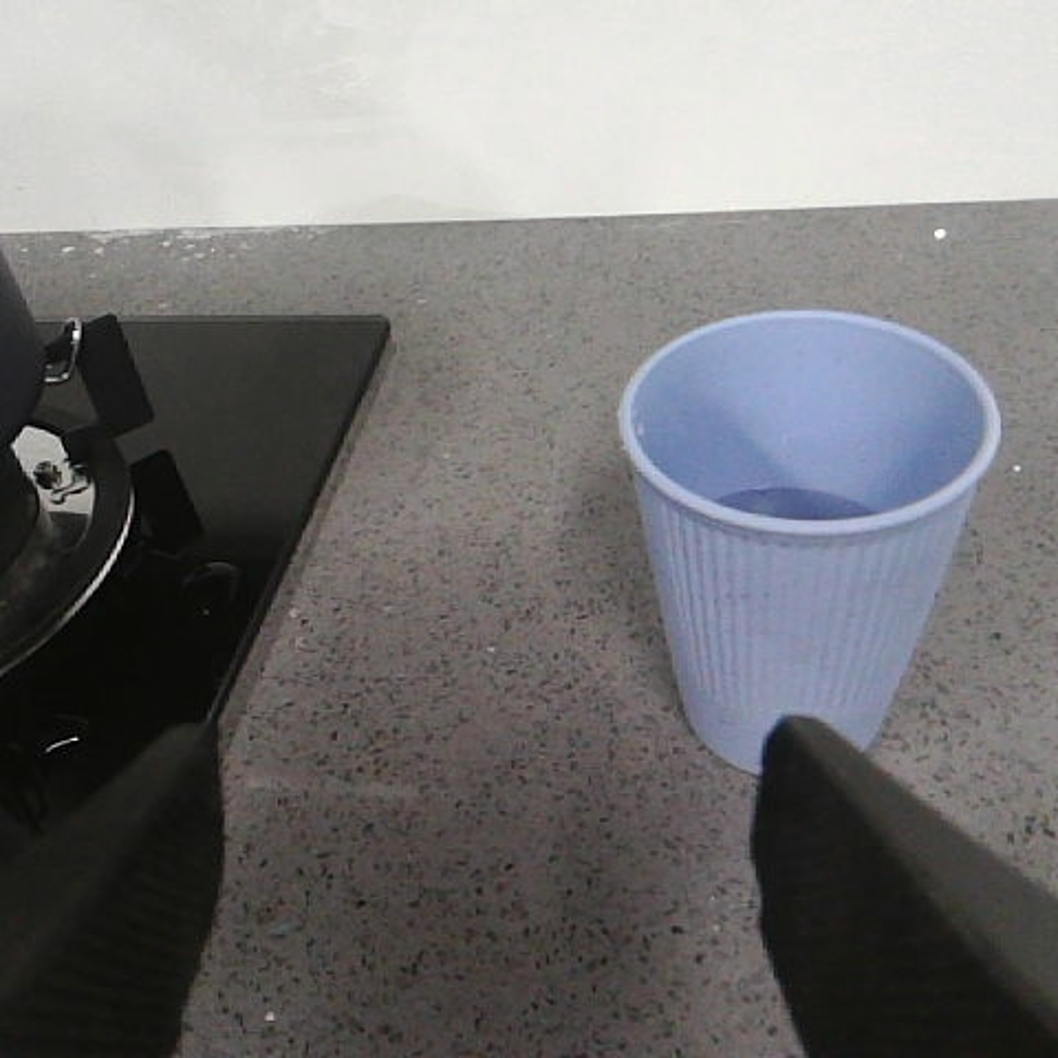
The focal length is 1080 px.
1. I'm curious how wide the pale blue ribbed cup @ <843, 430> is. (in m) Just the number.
0.070
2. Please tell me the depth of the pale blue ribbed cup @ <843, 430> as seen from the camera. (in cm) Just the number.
28.1
